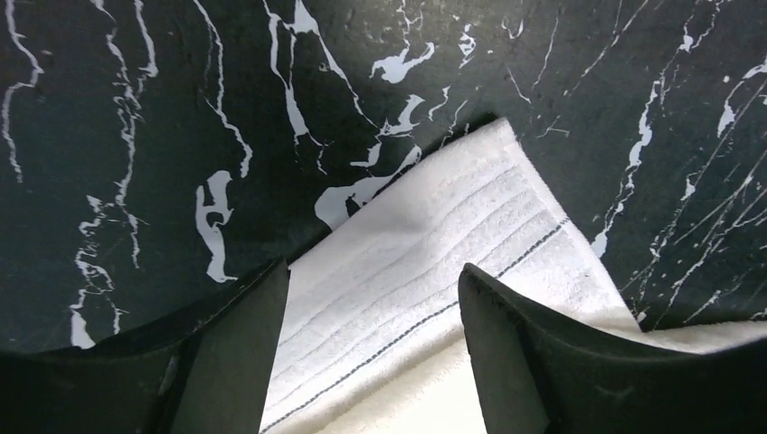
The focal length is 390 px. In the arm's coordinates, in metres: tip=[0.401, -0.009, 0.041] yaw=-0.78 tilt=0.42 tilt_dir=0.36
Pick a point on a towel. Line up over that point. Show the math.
Towel: at (469, 210)
Where the gripper would land: (363, 241)
Offset right in the image ≈ 0.047 m
Offset up in the image ≈ 0.011 m
Image right, in the arm's axes = (cos(yaw), sin(yaw)) = (cos(-0.78), sin(-0.78)) = (0.711, -0.703)
Image up, in the arm's axes = (-sin(yaw), cos(yaw)) = (0.703, 0.711)
Move = offset right × image right + offset up × image up = 0.047 × (0.711, -0.703) + 0.011 × (0.703, 0.711) = (0.041, -0.025) m
Target = tip + move = (0.401, -0.009) + (0.041, -0.025) = (0.442, -0.034) m
Distance to move = √(0.041² + (-0.025)²) = 0.048 m
Lined up before the move (within 0.02 m)? 0.048 ≥ 0.02, so no
